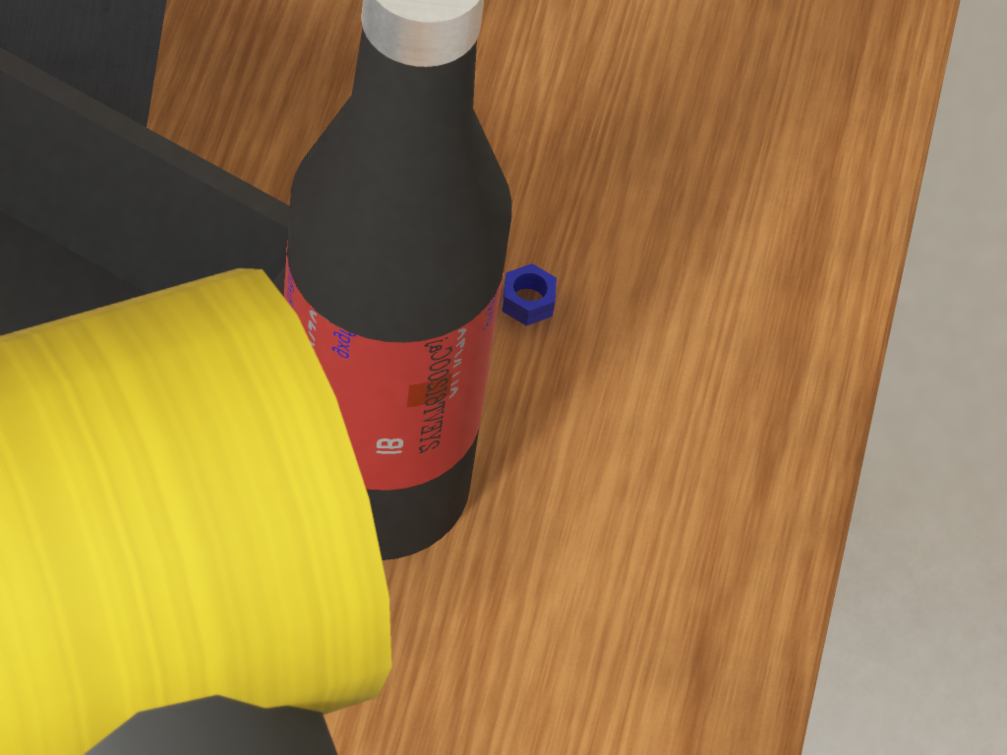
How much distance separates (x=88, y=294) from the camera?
3.383 ft

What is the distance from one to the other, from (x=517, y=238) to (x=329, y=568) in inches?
22.11

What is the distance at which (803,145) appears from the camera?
3.590 feet

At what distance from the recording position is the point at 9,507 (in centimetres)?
49.2

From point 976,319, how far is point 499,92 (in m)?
0.945

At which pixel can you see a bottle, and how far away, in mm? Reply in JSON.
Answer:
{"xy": [405, 263], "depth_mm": 871}

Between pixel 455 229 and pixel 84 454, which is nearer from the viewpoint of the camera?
pixel 84 454

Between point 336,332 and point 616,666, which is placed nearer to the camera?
point 336,332

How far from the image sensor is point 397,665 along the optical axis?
97.1 centimetres

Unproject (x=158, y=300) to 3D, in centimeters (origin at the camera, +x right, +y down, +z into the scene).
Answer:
(-5.4, -1.2, 52.3)

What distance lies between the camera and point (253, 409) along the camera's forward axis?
0.504 metres

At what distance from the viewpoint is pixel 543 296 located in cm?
105.0

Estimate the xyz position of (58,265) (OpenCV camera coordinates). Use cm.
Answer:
(-13.9, -3.5, 103.6)

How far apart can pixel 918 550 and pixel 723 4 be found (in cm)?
82.1

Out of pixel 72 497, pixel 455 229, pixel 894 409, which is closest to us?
pixel 72 497

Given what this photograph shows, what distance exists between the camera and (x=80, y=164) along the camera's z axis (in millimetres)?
1000

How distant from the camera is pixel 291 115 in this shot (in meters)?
1.082

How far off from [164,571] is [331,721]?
0.468 meters
